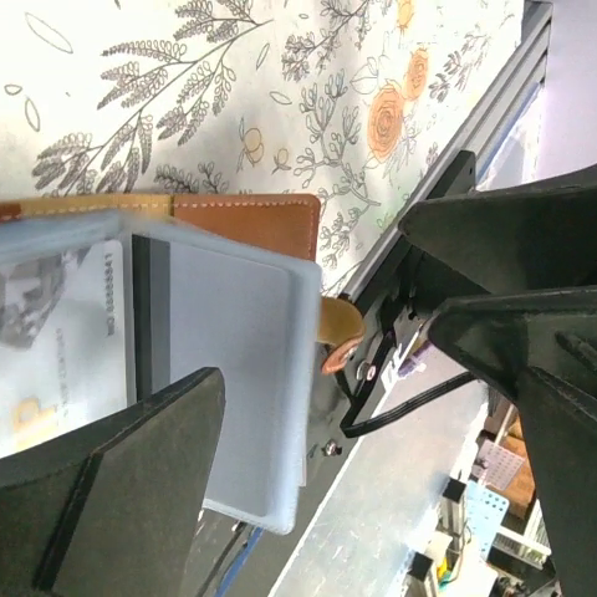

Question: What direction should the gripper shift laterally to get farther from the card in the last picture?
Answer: Right.

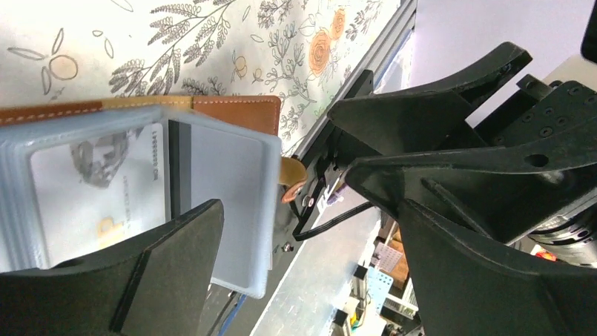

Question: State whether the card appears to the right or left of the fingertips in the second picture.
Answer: Left.

